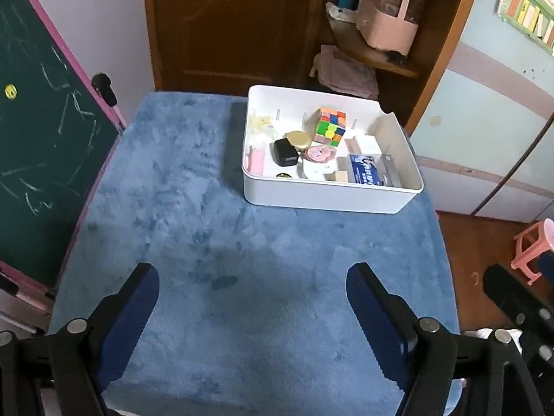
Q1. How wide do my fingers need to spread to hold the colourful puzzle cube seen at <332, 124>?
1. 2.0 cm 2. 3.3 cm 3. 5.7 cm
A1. 3

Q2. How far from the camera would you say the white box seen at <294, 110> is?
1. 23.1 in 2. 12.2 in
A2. 1

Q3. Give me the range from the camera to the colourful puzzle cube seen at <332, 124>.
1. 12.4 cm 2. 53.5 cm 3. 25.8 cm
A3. 2

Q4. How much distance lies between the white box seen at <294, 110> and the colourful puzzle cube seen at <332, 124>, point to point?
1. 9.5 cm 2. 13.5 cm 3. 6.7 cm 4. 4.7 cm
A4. 1

